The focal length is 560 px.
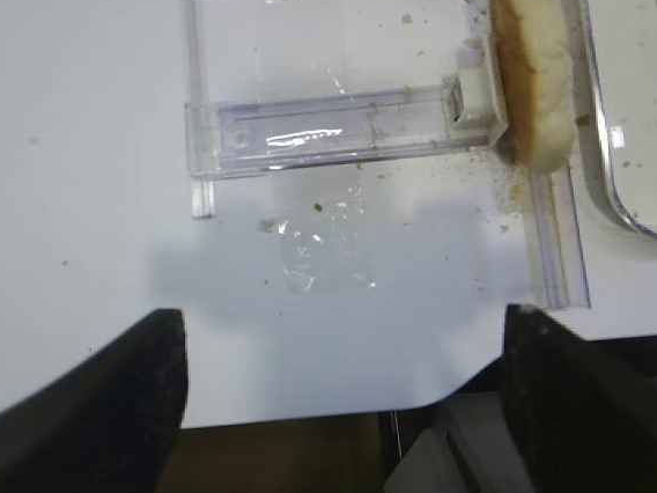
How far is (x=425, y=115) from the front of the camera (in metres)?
0.286

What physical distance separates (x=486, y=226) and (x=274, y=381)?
0.425ft

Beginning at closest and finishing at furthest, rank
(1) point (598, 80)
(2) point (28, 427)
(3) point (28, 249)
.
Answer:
1. (2) point (28, 427)
2. (1) point (598, 80)
3. (3) point (28, 249)

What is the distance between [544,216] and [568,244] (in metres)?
0.018

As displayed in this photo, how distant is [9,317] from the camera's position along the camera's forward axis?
0.969ft

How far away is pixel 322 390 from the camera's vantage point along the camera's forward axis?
0.281 m

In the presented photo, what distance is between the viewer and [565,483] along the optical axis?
9.3cm

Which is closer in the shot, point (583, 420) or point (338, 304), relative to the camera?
point (583, 420)

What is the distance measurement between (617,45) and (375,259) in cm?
16.2

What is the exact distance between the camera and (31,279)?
296 millimetres

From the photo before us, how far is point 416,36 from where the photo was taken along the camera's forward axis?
11.39 inches

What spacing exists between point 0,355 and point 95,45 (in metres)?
0.167

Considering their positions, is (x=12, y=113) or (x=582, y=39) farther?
(x=12, y=113)

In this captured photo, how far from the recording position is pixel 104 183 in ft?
0.972

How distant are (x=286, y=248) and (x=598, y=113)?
167mm

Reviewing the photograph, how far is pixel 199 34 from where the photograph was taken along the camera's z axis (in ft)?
0.977

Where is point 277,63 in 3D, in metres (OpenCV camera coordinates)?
(-0.027, -0.096, 0.294)

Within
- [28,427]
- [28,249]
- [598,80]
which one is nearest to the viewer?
[28,427]

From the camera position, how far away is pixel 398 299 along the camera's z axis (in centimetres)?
28.1

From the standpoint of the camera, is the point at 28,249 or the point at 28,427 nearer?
the point at 28,427

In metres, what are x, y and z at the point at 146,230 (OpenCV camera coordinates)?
(-0.093, -0.008, 0.293)

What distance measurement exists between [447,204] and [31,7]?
0.247m

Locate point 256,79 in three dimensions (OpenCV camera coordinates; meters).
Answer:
(-0.038, -0.088, 0.294)
